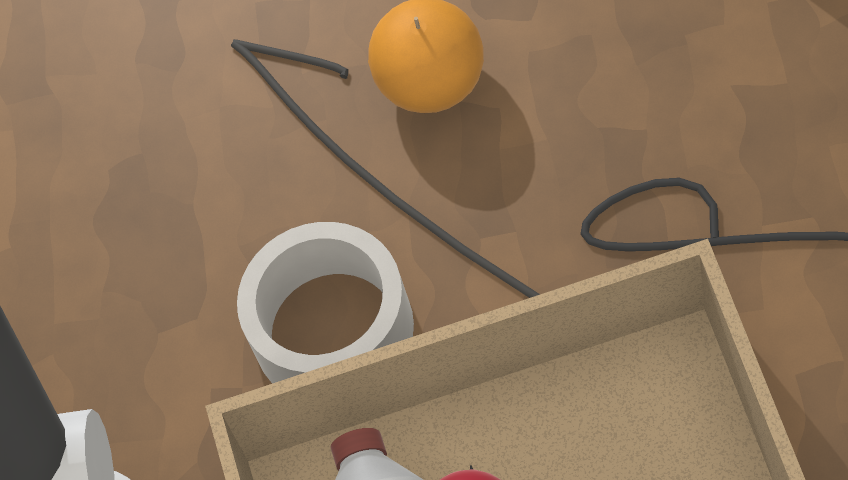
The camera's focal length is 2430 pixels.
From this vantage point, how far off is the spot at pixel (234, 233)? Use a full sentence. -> The spot at pixel (234, 233) is at a depth of 151 cm.
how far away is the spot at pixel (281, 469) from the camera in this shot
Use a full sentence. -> The distance from the camera to the spot at pixel (281, 469) comes out to 143 cm.
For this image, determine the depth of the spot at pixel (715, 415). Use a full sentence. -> The z-distance from the camera to the spot at pixel (715, 415) is 140 cm.
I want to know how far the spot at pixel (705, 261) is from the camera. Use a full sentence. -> The spot at pixel (705, 261) appears at a camera distance of 137 cm.
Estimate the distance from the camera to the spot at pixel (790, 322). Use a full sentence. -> In this image, the depth of the spot at pixel (790, 322) is roughly 143 cm.
